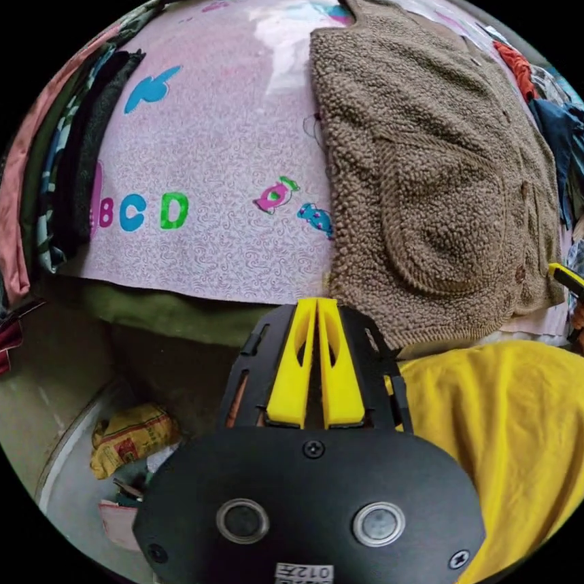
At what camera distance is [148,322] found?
0.158 meters

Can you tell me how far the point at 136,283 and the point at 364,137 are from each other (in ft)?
0.782

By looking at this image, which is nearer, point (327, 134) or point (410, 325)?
point (327, 134)

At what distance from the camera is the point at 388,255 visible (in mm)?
144

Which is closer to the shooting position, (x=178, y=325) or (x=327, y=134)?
(x=327, y=134)

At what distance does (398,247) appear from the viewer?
0.142 meters

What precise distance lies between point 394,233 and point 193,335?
197mm

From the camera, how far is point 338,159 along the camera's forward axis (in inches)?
5.00

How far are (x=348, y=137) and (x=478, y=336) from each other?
24.1cm

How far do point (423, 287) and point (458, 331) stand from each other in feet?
0.238

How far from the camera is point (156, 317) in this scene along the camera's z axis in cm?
15.7

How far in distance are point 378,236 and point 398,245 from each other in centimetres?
2.0

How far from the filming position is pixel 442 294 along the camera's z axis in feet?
0.482

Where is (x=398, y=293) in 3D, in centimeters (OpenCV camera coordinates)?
(9.3, 0.0, 15.2)

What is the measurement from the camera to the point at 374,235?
14.3 centimetres

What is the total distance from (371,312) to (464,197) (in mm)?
155

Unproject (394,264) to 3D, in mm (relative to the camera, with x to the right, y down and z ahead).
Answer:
(84, -24, 143)

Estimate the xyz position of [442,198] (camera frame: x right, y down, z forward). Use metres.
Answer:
(0.137, -0.090, 0.131)

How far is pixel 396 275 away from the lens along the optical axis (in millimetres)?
148

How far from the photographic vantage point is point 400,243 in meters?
0.142
